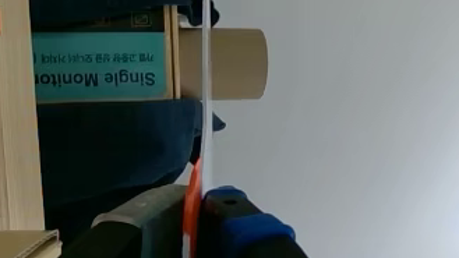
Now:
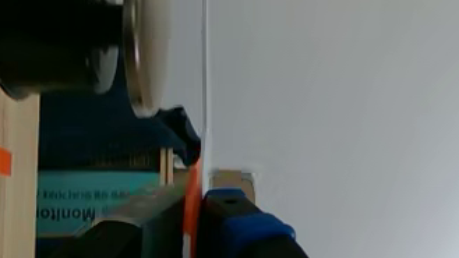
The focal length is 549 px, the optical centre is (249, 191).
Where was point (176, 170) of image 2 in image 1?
[182, 29]
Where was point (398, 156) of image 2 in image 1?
[421, 14]
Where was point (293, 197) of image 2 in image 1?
[308, 62]
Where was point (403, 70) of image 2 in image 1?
out of view
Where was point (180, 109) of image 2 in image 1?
out of view
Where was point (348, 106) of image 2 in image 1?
out of view
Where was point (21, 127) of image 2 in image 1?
out of view
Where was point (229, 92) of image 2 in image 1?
out of view
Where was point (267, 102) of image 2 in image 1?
out of view
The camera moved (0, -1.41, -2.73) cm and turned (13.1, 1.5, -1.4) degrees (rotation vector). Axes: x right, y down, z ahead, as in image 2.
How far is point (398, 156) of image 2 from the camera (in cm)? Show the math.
Same point in image 1: (421, 14)
Lens distortion: small
With the camera's turn undone = (421, 14) rotated by (-13.1, -1.5, 1.4) degrees = (401, 150)
Shift in y = 150 - 156 = -6 px, too small to triangulate
Depth: about 115.2 cm
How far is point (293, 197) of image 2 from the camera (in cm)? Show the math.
Same point in image 1: (308, 62)
Lens distortion: small
With the camera's turn undone = (308, 62) rotated by (-13.1, -1.5, 1.4) degrees = (294, 191)
Shift in y = 191 - 197 = -6 px, too small to triangulate
Depth: about 121.3 cm
